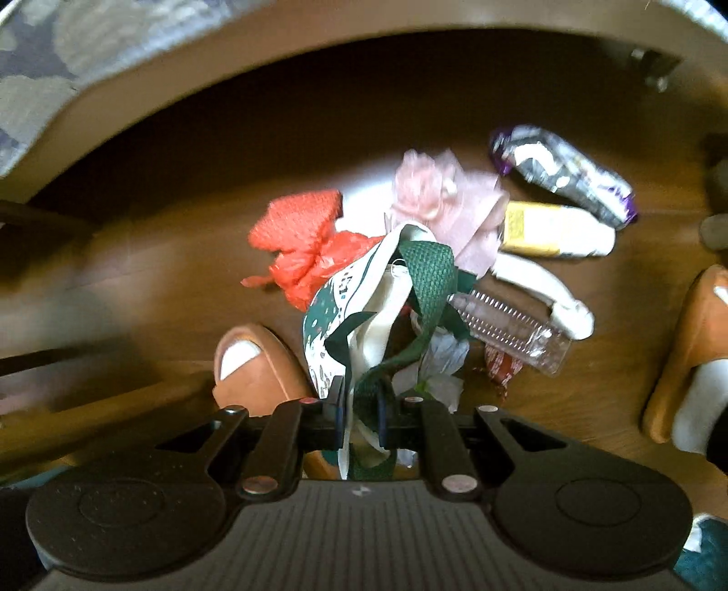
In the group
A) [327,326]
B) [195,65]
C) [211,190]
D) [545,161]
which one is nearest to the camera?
[327,326]

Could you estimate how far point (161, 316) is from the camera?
460mm

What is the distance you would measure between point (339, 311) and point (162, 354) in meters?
0.456

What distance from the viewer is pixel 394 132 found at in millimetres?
368

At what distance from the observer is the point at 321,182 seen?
39.1 centimetres

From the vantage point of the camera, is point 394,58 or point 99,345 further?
point 99,345

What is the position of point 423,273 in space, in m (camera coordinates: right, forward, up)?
(0.021, 0.121, 0.011)

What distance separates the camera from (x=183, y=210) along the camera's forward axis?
435 mm

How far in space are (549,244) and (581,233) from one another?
3.9 centimetres

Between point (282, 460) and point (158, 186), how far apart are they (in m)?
0.527

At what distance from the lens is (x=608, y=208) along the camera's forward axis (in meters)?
0.281

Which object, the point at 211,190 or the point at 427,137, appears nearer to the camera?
the point at 427,137

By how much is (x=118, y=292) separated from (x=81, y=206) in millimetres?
225

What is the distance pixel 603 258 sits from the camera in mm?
328

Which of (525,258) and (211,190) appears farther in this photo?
(211,190)

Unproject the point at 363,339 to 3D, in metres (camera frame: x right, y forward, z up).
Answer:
(0.000, 0.131, -0.014)

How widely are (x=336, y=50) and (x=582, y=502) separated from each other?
1.659 ft

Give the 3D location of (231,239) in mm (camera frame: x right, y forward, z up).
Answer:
(-173, 422, 84)

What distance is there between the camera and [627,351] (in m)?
0.327

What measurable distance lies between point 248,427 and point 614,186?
39.5 centimetres

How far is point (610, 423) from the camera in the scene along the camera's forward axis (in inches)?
13.27

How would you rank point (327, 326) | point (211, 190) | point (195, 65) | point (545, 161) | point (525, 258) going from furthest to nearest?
1. point (211, 190)
2. point (525, 258)
3. point (545, 161)
4. point (195, 65)
5. point (327, 326)

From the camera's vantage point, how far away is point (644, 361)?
32.2 centimetres
